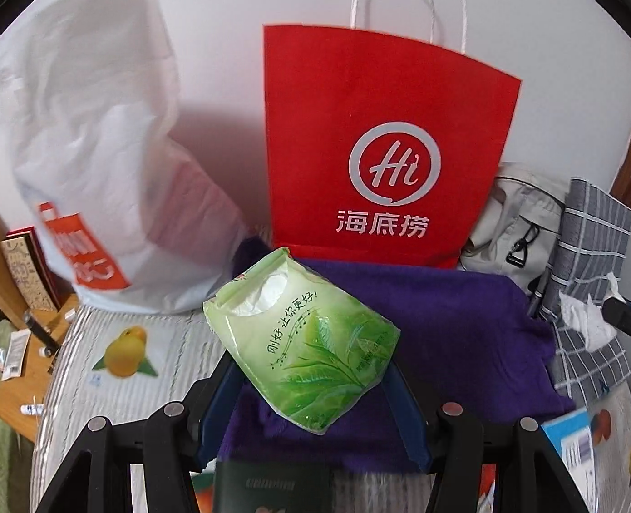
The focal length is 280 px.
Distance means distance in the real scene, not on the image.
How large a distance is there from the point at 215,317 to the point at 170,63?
0.182 meters

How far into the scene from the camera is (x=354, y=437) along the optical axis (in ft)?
0.664

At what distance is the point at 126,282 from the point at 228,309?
0.166 meters

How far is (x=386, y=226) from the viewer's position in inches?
11.05

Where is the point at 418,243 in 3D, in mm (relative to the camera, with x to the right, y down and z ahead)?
(113, -16, 293)

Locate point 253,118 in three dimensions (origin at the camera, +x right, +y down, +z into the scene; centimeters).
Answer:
(-7.4, -17.1, 30.8)

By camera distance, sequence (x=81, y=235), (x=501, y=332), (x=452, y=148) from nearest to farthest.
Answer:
(x=81, y=235) → (x=452, y=148) → (x=501, y=332)

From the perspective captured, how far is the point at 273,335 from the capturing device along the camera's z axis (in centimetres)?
9.5

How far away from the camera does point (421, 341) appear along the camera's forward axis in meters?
0.280

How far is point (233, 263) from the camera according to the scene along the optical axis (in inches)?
11.42

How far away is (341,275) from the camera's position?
0.307 metres

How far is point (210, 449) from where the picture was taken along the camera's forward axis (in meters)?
0.061

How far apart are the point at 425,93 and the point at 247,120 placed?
0.214 meters

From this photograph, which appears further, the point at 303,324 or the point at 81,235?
the point at 81,235

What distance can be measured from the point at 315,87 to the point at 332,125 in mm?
35

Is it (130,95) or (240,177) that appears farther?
(240,177)

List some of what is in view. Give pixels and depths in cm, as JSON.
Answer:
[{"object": "red paper bag", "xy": [384, 149], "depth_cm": 22.2}, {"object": "dark booklet", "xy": [271, 508], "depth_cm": 11.8}, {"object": "white plastic bag", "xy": [99, 149], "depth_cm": 13.0}, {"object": "green tissue pack", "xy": [301, 342], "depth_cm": 9.2}, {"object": "purple cloth", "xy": [452, 322], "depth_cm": 29.6}]

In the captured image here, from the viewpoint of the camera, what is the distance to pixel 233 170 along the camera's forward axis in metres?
0.350
